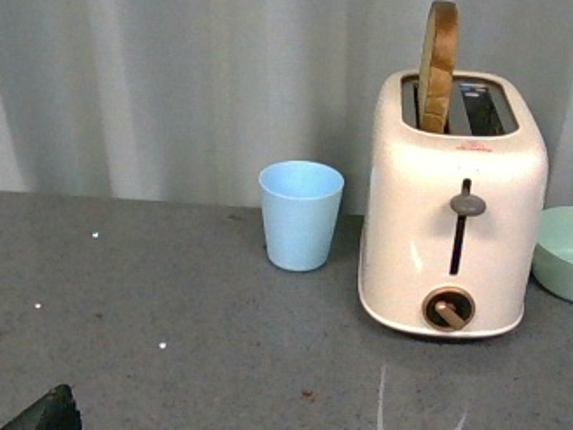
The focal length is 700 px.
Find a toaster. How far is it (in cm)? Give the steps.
Location: (455, 194)
Edges: (369, 195), (538, 213)
Size in the image = sqrt((538 - 369)^2 + (213 - 195)^2) = 170 px
Real size: about 12.4 cm
Distance from the camera = focal length * real size / size in the image = 700 * 12.4 / 170 = 51.1 cm
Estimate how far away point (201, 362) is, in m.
0.537
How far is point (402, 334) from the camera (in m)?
0.576
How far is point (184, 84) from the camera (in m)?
0.716
